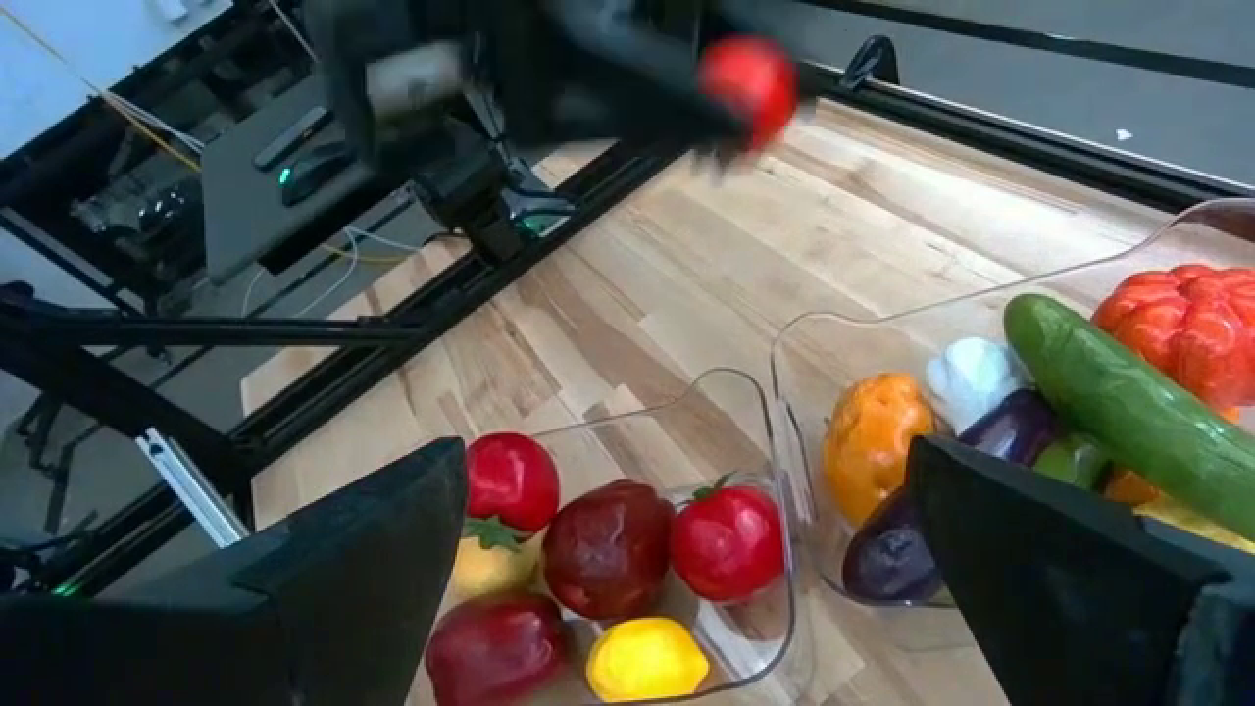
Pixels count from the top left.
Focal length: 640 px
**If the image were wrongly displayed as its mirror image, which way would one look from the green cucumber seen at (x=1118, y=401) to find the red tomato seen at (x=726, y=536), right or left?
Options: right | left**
right

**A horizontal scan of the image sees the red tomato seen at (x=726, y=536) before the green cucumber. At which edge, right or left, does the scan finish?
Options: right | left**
right

